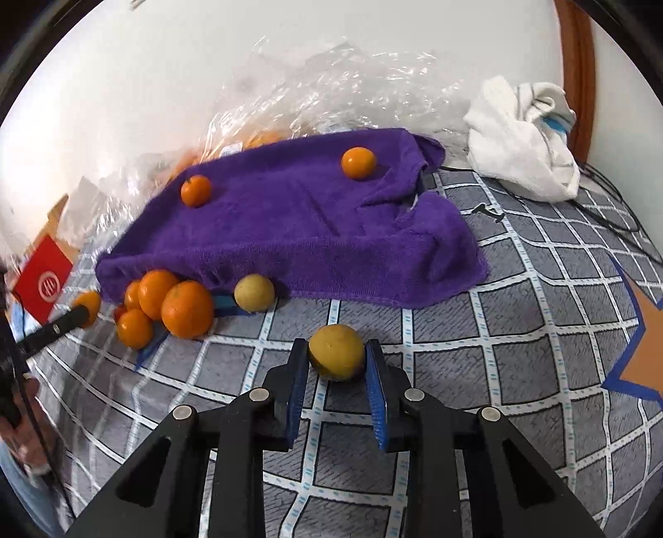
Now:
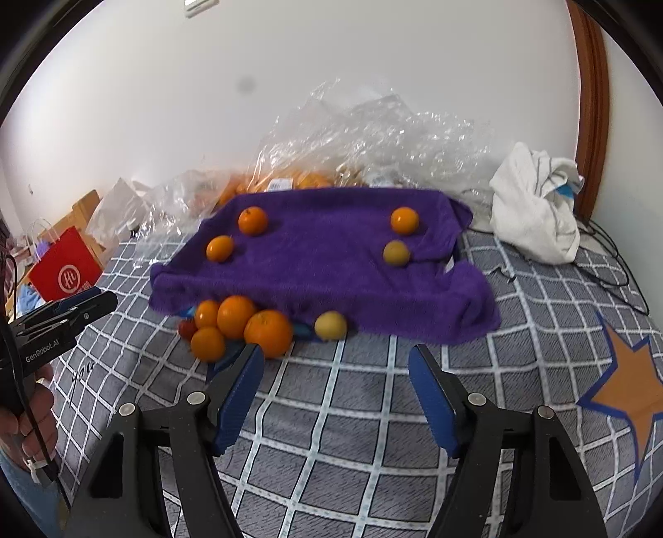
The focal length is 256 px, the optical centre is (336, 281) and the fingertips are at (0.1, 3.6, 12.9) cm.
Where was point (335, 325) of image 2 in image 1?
[256, 292]
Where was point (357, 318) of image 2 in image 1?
[286, 280]
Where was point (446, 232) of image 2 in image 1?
[408, 167]
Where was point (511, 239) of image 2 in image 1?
[495, 172]
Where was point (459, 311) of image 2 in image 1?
[423, 256]
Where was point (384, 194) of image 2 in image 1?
[337, 139]
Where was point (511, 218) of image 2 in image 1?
[492, 148]
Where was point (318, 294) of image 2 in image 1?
[231, 252]
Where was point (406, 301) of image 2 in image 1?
[341, 246]
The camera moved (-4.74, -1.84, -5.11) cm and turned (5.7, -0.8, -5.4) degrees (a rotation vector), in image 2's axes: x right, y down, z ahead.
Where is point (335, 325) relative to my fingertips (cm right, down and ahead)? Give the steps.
Same point in image 1: (256, 292)
Lens distortion: small
With the camera's turn undone = (256, 292) rotated by (-5.7, 0.8, 5.4) degrees = (257, 310)
Shift in x = 257 - 335 = -78 px
Pixels from centre = 257 - 336 = -79 px
Depth = (focal length * move right - pixels from centre * move ahead) / shift = (256 * (-4.74) - (-79) * (-5.11)) / (-78) = (-1213.44 - 403.69) / (-78) = -1617.13 / (-78) = 20.7 cm
Right of the camera = (x - centre x) * depth / focal length = (335 - 336) * 20.7 / 256 = -0.1 cm
Down from the camera = (y - centre y) * depth / focal length = (325 - 281) * 20.7 / 256 = 3.6 cm
From the fingertips = (right, down, depth) - fingertips = (-0.1, 3.6, 20.7) - (0.1, 3.6, 12.9) = (-0.2, 0.0, 7.8) cm
Between the fingers? no
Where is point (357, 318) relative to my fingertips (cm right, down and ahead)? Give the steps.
Same point in image 1: (286, 280)
Lens distortion: small
With the camera's turn undone = (286, 280) rotated by (-5.7, 0.8, 5.4) degrees = (289, 301)
Shift in x = 289 - 357 = -68 px
Pixels from centre = 289 - 336 = -47 px
Depth = (focal length * move right - pixels from centre * move ahead) / shift = (256 * (-4.74) - (-47) * (-5.11)) / (-68) = (-1213.44 - 240.17) / (-68) = -1453.61 / (-68) = 21.4 cm
Right of the camera = (x - centre x) * depth / focal length = (357 - 336) * 21.4 / 256 = 1.8 cm
Down from the camera = (y - centre y) * depth / focal length = (318 - 281) * 21.4 / 256 = 3.1 cm
From the fingertips = (right, down, depth) - fingertips = (1.8, 3.1, 21.4) - (0.1, 3.6, 12.9) = (1.7, -0.5, 8.5) cm
Between the fingers? no
